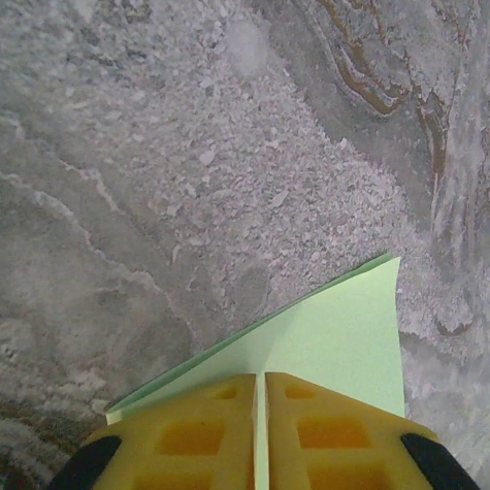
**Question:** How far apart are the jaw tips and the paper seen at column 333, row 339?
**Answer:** 3.4 centimetres

